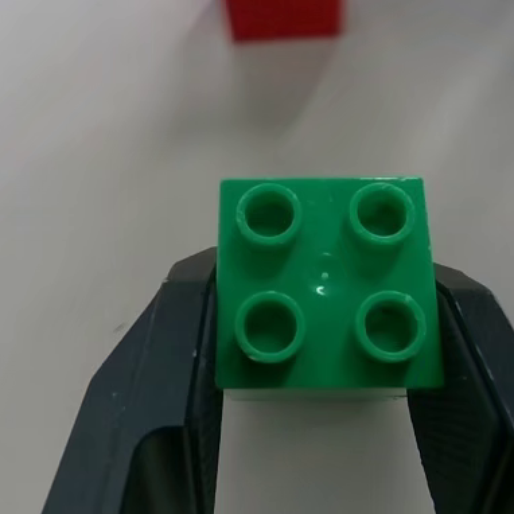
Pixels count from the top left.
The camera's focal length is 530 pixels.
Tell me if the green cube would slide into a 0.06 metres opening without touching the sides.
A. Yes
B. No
A
